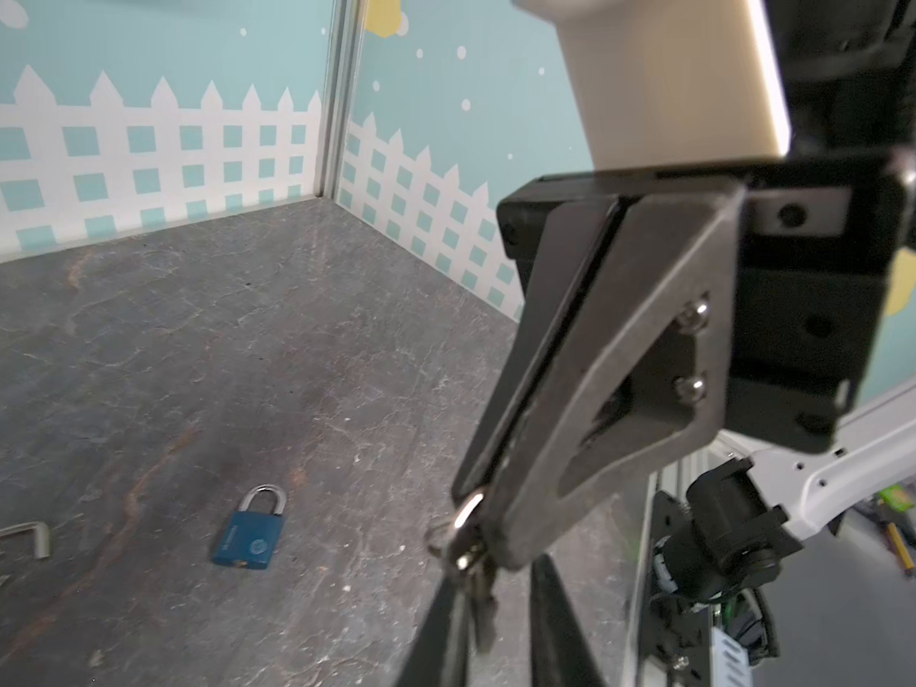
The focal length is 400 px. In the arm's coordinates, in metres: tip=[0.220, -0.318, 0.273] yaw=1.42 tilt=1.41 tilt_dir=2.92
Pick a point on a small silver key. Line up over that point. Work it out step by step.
Small silver key: at (484, 601)
Where the gripper would land: (493, 582)
Error right in the picture ≈ -0.006 m
Error up in the picture ≈ -0.008 m
Picture right, in the arm's axes = (cos(yaw), sin(yaw)) = (cos(1.42), sin(1.42)) = (0.150, 0.989)
Picture up, in the arm's axes = (-sin(yaw), cos(yaw)) = (-0.989, 0.150)
Move = error right · picture right + error up · picture up = -0.006 · (0.150, 0.989) + (-0.008) · (-0.989, 0.150) = (0.007, -0.007) m
Target = tip + move = (0.220, -0.318) + (0.007, -0.007) = (0.227, -0.325) m
Length of the move = √(0.007² + (-0.007)²) = 0.010 m
Lined up to begin with (within 0.02 m)? 0.010 < 0.02, so yes
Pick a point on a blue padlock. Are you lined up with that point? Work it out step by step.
Blue padlock: at (249, 540)
Where the gripper would land: (493, 582)
Error right in the picture ≈ -0.101 m
Error up in the picture ≈ 0.121 m
Picture right, in the arm's axes = (cos(yaw), sin(yaw)) = (cos(1.42), sin(1.42)) = (0.150, 0.989)
Picture up, in the arm's axes = (-sin(yaw), cos(yaw)) = (-0.989, 0.150)
Move = error right · picture right + error up · picture up = -0.101 · (0.150, 0.989) + 0.121 · (-0.989, 0.150) = (-0.135, -0.082) m
Target = tip + move = (0.220, -0.318) + (-0.135, -0.082) = (0.085, -0.400) m
Length of the move = √((-0.135)² + (-0.082)²) = 0.158 m
Lined up (within 0.02 m)? 0.158 ≥ 0.02, so no
